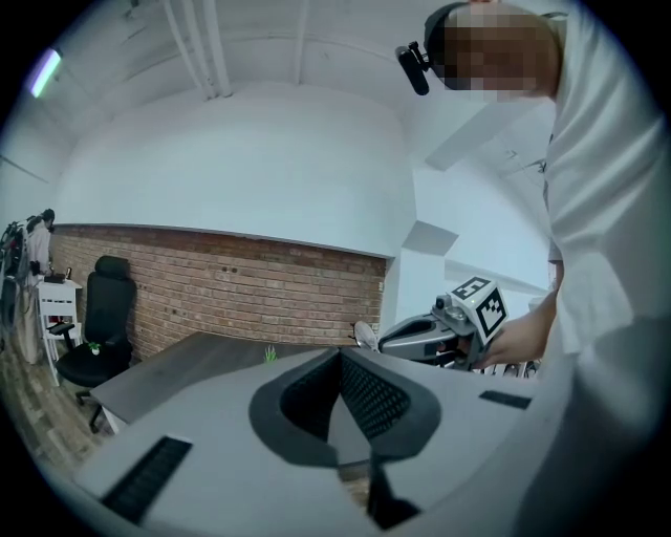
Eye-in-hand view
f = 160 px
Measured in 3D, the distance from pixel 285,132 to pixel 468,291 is 1452 millimeters.
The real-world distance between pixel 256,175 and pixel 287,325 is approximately 1037 millimeters.
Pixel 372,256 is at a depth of 1179 millimeters.
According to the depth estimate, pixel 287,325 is 1016 millimeters from the camera.
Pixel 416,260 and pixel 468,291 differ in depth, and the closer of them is pixel 468,291.
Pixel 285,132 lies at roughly 961 millimeters from the camera.
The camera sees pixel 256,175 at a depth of 899 millimeters.
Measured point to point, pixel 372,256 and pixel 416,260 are 323 millimeters apart.
